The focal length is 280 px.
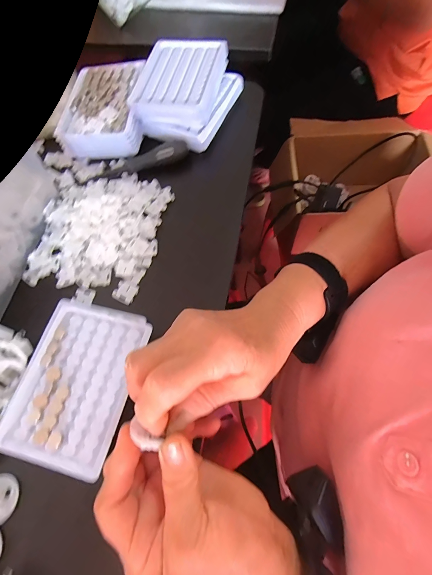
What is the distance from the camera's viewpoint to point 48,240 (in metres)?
0.331

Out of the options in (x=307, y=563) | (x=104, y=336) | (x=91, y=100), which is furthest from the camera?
(x=91, y=100)

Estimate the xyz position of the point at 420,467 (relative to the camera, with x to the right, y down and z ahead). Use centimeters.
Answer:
(12.2, 10.8, 15.7)

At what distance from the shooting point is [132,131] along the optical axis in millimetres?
354

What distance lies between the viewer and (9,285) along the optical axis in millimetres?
319

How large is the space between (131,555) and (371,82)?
874mm

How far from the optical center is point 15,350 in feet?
0.879

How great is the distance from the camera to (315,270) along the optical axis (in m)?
0.256

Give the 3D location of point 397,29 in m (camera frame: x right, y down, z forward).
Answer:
(0.351, -0.495, 0.528)

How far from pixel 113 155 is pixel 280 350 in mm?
333

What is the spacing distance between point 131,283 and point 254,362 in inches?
6.94

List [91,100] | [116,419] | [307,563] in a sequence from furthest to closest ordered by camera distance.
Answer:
[91,100] > [116,419] > [307,563]

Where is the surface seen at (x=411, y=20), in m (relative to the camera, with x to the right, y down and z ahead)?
(0.361, -0.491, 0.504)

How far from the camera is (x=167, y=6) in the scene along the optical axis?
1.691 ft

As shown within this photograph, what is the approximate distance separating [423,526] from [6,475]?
12.26 inches

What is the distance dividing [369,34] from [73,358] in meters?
0.779

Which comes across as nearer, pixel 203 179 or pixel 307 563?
pixel 307 563

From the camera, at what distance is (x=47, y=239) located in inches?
13.15

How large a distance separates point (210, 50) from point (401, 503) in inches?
19.90

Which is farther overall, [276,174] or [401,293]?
[276,174]

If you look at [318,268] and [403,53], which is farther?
[403,53]

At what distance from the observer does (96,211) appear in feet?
1.059

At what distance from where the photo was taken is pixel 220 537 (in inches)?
6.37
